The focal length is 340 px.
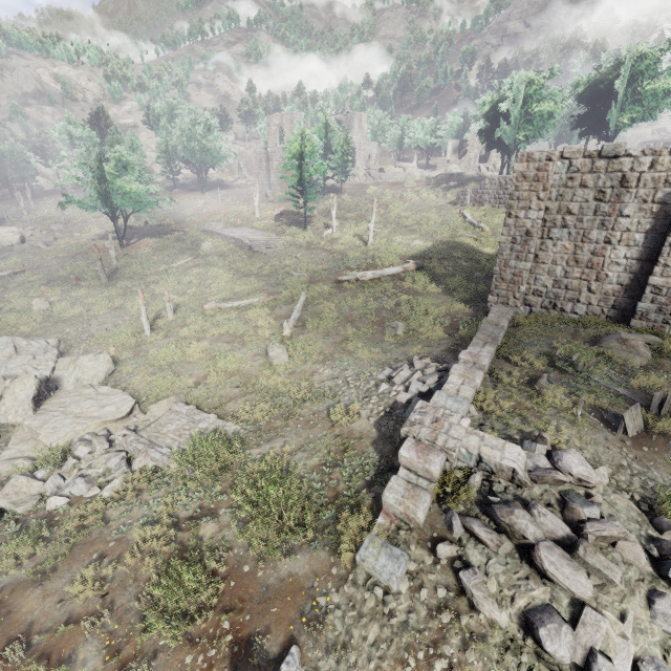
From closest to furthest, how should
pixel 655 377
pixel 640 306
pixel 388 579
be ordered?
pixel 388 579 < pixel 655 377 < pixel 640 306

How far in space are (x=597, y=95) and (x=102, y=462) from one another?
4876 cm

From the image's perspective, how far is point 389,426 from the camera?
30.8 feet

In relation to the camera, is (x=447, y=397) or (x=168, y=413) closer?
(x=447, y=397)

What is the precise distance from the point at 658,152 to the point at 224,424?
16.3 metres

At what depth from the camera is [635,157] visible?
11109 millimetres

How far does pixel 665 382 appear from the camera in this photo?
9.81 m

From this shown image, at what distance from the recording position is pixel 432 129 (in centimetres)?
7844

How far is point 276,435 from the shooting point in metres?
9.67

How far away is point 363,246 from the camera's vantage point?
94.0 feet

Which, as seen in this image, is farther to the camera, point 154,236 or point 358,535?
point 154,236

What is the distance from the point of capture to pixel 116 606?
6090 millimetres

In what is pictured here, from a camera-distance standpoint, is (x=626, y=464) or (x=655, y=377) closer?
(x=626, y=464)

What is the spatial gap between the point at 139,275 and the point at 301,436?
82.9 ft

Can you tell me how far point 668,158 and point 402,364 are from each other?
10.7 m

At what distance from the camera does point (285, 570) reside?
6.39 m

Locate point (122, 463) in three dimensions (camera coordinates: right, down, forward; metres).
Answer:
(-5.79, 3.49, 9.11)

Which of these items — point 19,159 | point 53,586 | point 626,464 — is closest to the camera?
point 53,586

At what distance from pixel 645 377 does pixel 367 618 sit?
10365 millimetres

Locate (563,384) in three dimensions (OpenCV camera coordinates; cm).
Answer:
(677, 145, 996)

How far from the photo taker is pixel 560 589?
212 inches

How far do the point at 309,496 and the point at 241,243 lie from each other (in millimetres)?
29603

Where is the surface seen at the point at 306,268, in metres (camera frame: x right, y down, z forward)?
(-2.02, -4.67, 23.53)
